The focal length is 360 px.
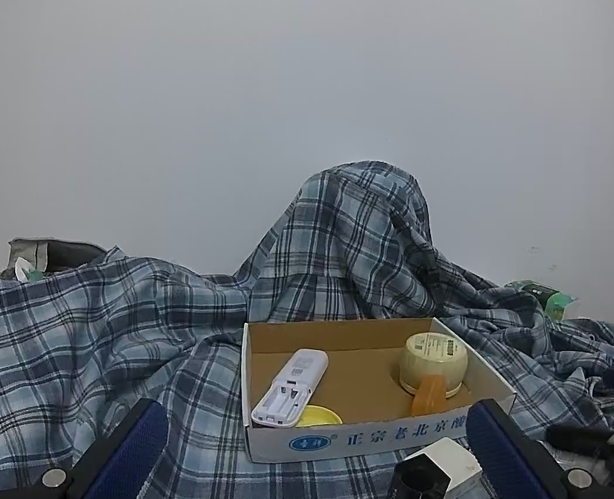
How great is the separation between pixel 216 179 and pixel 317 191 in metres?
0.207

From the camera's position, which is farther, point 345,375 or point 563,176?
point 563,176

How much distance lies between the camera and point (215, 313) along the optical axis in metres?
0.430

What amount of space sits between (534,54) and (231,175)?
0.662m

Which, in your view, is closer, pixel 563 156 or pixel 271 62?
pixel 271 62

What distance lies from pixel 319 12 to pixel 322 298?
0.467 m

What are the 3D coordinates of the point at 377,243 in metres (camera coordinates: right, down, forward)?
(0.087, -0.008, 0.441)

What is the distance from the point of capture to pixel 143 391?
30.3cm

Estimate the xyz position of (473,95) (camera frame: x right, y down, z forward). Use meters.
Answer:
(0.301, -0.295, 0.574)

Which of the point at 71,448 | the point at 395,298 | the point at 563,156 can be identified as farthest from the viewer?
the point at 563,156

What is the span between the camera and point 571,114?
1.982ft

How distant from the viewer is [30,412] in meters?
0.206

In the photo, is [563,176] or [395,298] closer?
[395,298]

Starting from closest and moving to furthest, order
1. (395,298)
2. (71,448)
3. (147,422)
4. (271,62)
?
(147,422) → (71,448) → (395,298) → (271,62)

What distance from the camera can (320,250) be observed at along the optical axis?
0.434 metres

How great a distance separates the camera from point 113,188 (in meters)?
0.528

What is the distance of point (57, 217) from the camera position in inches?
20.44

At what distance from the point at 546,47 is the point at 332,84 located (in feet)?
1.659

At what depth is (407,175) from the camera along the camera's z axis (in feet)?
1.559

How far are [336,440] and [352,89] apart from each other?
20.17 inches

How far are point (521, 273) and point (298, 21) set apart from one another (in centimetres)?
65.0

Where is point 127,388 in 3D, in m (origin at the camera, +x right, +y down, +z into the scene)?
(-0.172, 0.127, 0.293)

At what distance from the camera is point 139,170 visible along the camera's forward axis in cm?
52.9
